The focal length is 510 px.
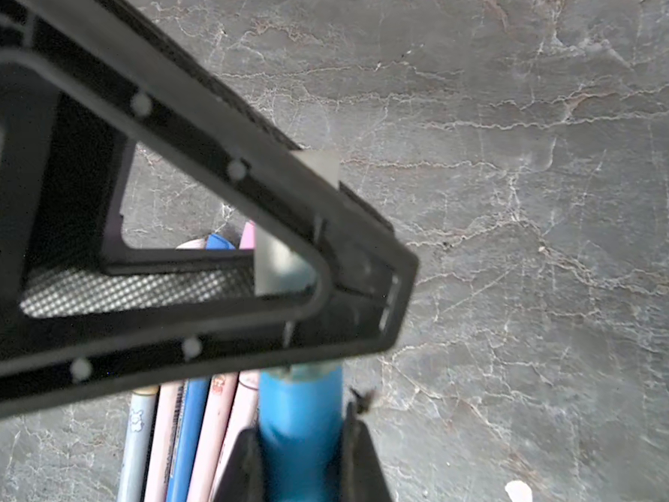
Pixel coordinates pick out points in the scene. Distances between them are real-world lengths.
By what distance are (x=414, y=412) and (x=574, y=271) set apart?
82 millimetres

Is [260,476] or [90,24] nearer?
[90,24]

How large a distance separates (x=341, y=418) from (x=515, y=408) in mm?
141

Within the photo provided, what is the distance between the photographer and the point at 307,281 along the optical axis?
0.084 meters

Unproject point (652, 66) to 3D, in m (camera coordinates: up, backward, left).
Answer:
(0.071, -0.206, -0.127)

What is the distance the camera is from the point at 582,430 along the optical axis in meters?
0.204

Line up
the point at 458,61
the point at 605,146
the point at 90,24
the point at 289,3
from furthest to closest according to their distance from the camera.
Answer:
the point at 289,3 → the point at 458,61 → the point at 605,146 → the point at 90,24

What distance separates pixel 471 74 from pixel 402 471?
162mm

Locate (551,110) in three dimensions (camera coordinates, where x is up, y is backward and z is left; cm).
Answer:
(5.7, -21.8, -9.1)

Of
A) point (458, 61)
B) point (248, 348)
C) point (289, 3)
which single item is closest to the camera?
point (248, 348)

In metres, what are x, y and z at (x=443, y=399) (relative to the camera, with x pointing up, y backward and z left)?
(-0.054, -0.222, -0.043)

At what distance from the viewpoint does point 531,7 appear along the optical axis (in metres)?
0.225

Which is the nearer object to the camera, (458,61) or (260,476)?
(260,476)

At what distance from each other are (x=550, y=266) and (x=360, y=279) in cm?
15.3

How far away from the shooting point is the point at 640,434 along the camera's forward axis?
0.648ft

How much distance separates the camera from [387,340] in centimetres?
8.5

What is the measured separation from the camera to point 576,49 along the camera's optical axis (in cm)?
21.6

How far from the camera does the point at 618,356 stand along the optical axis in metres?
0.202

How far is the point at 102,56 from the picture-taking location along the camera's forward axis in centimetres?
6.2

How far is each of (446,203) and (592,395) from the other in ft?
0.280

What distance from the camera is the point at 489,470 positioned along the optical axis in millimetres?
213

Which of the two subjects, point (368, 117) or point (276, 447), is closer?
point (276, 447)

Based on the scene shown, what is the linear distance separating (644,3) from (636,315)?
11.9 cm
